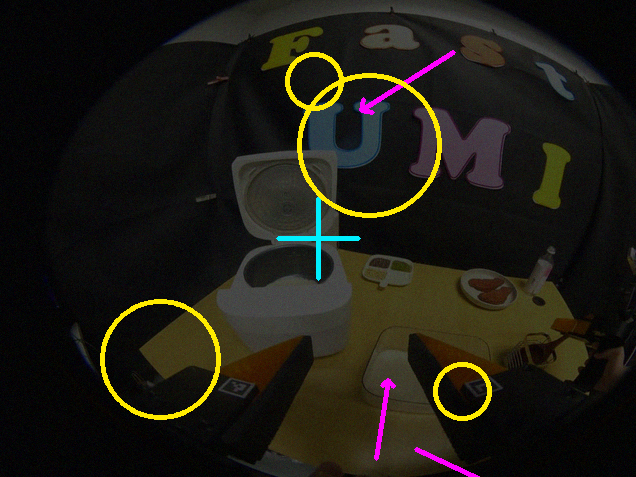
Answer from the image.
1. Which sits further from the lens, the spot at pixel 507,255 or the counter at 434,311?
The spot at pixel 507,255
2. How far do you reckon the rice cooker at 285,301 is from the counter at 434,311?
About 417mm
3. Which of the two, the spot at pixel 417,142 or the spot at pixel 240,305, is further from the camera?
The spot at pixel 417,142
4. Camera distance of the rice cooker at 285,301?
About 307mm
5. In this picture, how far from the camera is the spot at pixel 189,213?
About 879mm
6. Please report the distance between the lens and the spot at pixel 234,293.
About 328mm
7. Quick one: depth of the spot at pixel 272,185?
About 488mm
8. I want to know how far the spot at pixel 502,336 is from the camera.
About 331mm
